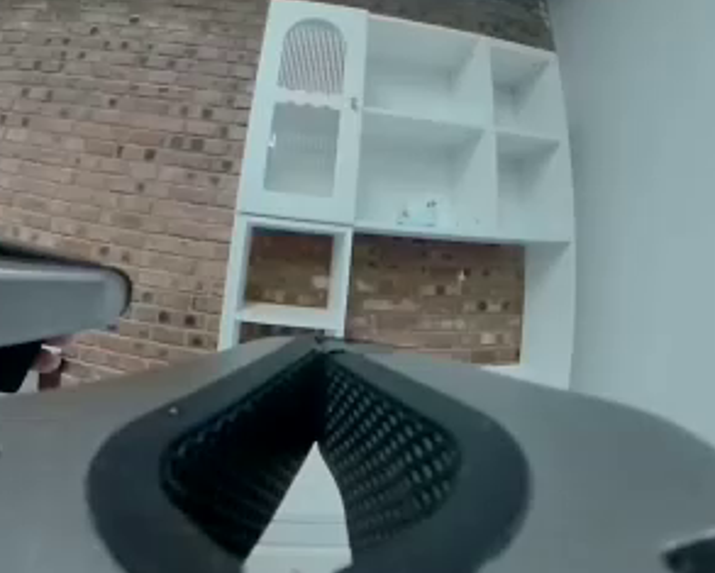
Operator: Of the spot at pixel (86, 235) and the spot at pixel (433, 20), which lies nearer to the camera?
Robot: the spot at pixel (86, 235)
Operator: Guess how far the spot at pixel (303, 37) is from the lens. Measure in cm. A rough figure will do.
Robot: ~85 cm
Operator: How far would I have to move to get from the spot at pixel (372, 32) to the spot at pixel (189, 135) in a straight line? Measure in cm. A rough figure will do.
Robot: ~71 cm
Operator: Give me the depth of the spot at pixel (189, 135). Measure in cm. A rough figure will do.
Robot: ~109 cm
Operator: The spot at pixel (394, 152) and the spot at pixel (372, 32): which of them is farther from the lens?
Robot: the spot at pixel (394, 152)
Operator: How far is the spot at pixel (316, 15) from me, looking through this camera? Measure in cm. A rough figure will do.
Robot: ~84 cm
